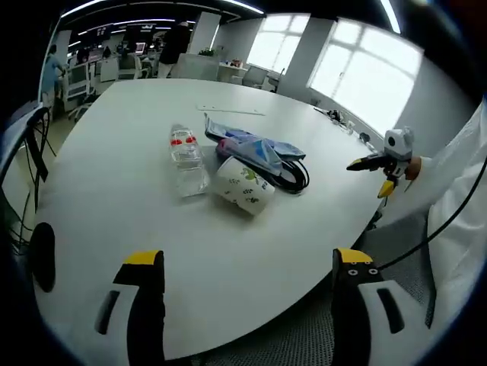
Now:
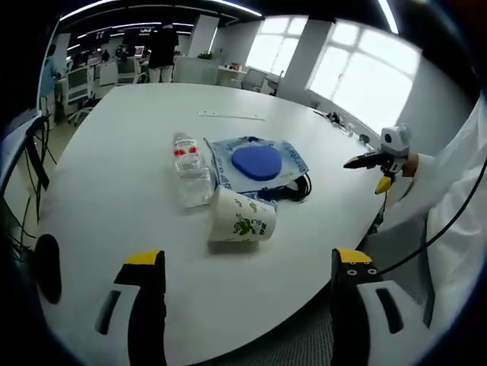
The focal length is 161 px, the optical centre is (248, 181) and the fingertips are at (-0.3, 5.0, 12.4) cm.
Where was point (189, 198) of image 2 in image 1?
[185, 187]
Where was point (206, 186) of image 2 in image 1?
[201, 175]
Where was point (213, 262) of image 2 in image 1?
[211, 251]
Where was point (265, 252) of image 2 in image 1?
[263, 241]
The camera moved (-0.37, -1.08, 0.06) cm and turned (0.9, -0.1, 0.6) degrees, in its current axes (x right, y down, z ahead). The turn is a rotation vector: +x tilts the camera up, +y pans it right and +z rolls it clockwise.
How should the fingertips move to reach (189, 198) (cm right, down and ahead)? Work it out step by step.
In image 1: (185, 187)
Lens distortion: small
Without the rotation = (185, 187) rotated by (-0.9, 0.1, -0.6) degrees = (185, 190)
Parallax in y = 190 − 198 = -8 px, too small to triangulate
Estimated depth ≈ 23.6 cm
Right of the camera ≈ -9.1 cm
Down from the camera ≈ 2.6 cm
From the fingertips = (right, down, depth) − fingertips = (-9.1, 2.6, 23.6) − (-0.3, 5.0, 12.4) = (-8.8, -2.4, 11.2) cm
Between the fingers? no
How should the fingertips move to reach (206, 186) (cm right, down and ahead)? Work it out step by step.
In image 1: (201, 175)
Lens distortion: small
Without the rotation = (201, 175) rotated by (-0.9, 0.1, -0.6) degrees = (201, 178)
Parallax in y = 178 − 186 = -8 px, too small to triangulate
Estimated depth ≈ 24.4 cm
Right of the camera = (x − centre x) × depth ÷ focal length = (206 − 248) × 24.4 ÷ 161 = -6.4 cm
Down from the camera = (y − centre y) × depth ÷ focal length = (186 − 181) × 24.4 ÷ 161 = 0.8 cm
From the fingertips = (right, down, depth) − fingertips = (-6.4, 0.8, 24.4) − (-0.3, 5.0, 12.4) = (-6.1, -4.2, 12.0) cm
Between the fingers? no
